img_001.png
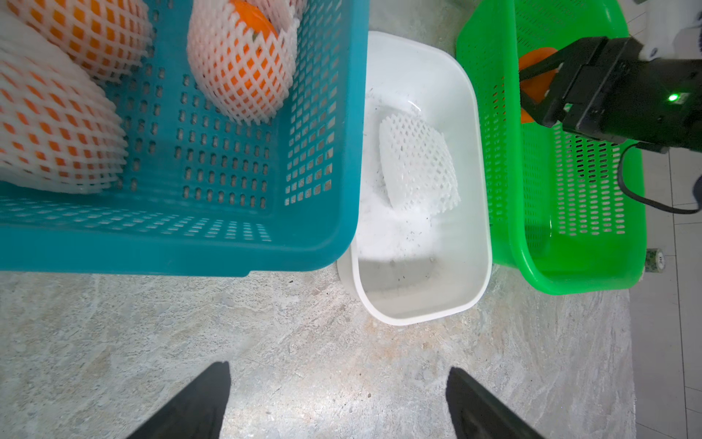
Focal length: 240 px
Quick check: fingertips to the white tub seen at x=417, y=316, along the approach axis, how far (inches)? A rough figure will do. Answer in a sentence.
In the gripper's forward direction, the gap from the tips to the white tub seen at x=417, y=316 measures 4 in.
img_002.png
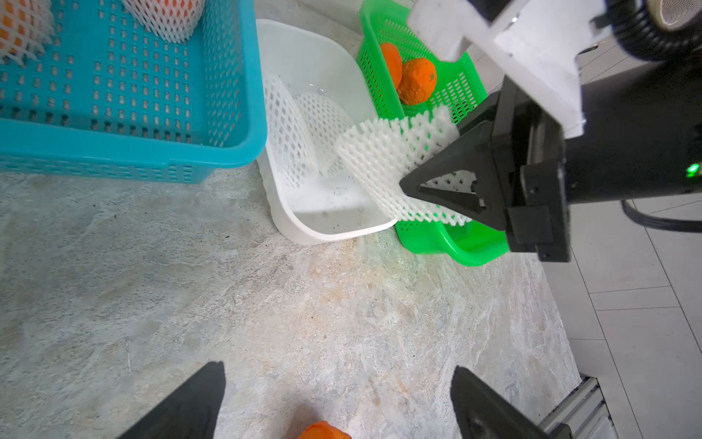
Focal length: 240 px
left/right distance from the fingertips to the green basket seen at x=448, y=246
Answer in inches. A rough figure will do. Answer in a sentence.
For the fingers to line up with the green basket seen at x=448, y=246, the hand should shift 5 in right.
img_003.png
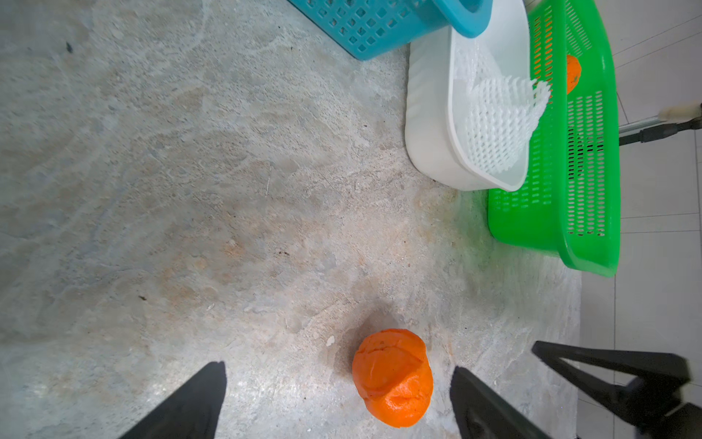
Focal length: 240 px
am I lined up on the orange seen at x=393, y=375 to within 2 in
No
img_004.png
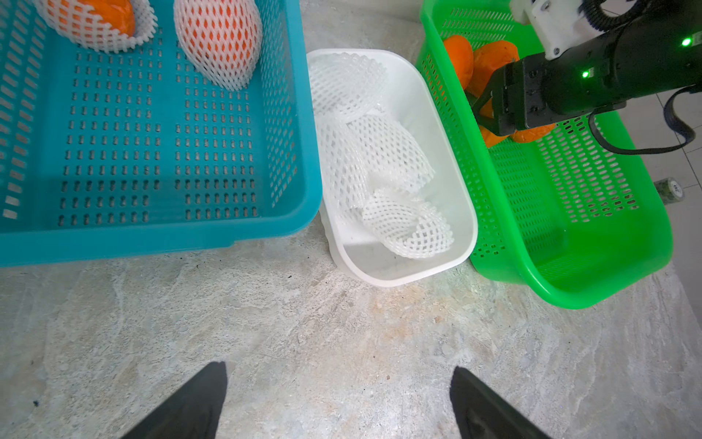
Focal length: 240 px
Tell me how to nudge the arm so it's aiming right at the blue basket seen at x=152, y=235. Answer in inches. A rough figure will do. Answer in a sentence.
To point right at the blue basket seen at x=152, y=235, I need to shift 4 in left and 1 in up.
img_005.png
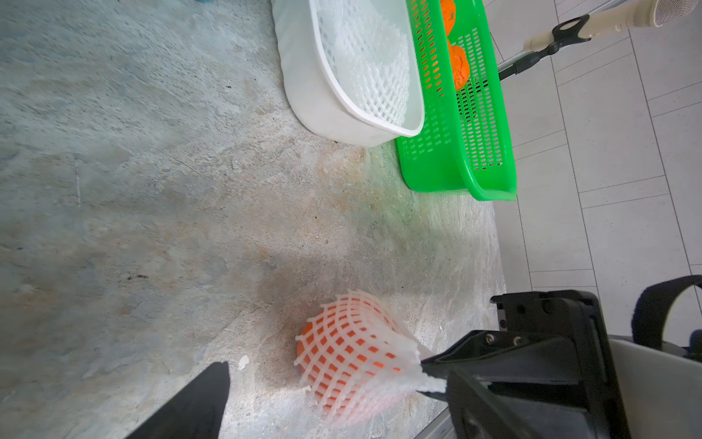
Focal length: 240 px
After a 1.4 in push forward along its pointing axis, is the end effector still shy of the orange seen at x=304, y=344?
Yes
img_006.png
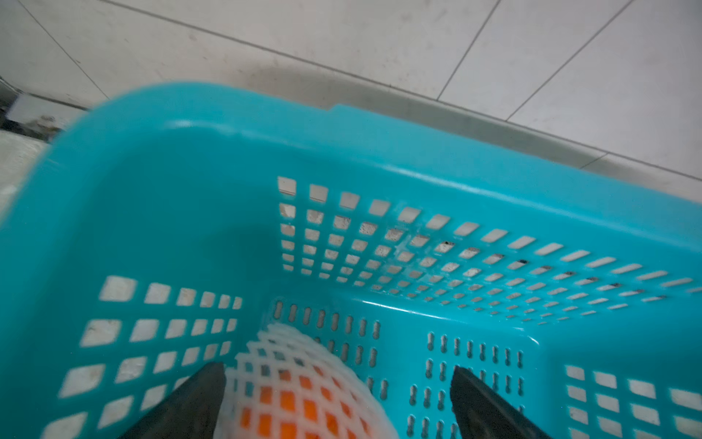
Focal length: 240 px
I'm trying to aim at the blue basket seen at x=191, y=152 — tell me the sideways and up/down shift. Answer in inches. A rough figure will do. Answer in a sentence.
To center the blue basket seen at x=191, y=152 on the tool axis, the gripper moves 2 in left and 3 in up.
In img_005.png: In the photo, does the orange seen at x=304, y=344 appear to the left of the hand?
Yes
